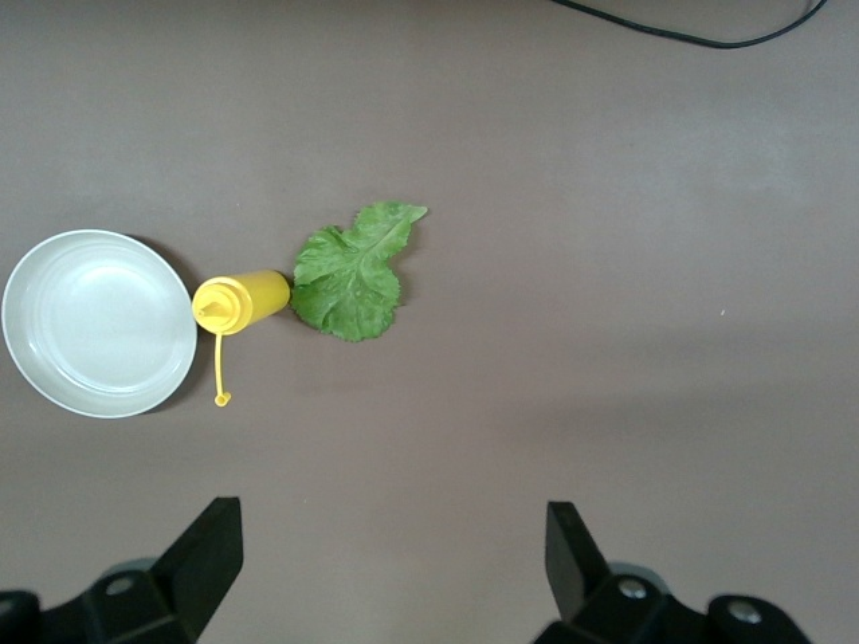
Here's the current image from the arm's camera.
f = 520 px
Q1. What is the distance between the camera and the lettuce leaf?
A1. approx. 533 mm

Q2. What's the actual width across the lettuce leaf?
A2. approx. 101 mm

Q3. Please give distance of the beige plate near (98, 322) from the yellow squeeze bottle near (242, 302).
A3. approx. 247 mm

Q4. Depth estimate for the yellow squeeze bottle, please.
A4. approx. 414 mm

